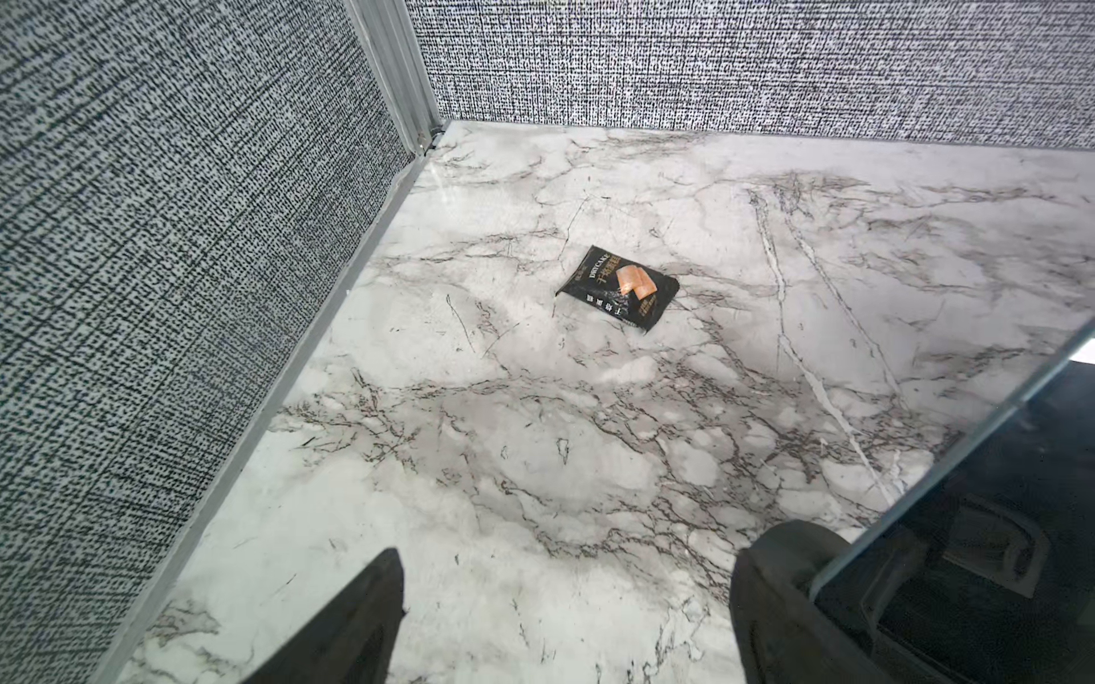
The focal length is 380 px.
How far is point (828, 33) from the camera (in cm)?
34.9
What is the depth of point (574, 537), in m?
0.21
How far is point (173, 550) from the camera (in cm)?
27.8
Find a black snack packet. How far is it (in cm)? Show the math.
Location: (613, 283)
Edges: (575, 270), (666, 307)
Span in pixels = sqrt((666 - 575)^2 + (307 - 270)^2) = 98 px
Physical span ≈ 7.1 cm
Distance = focal length * physical span / span in pixels = 380 * 7.1 / 98 = 27.5 cm
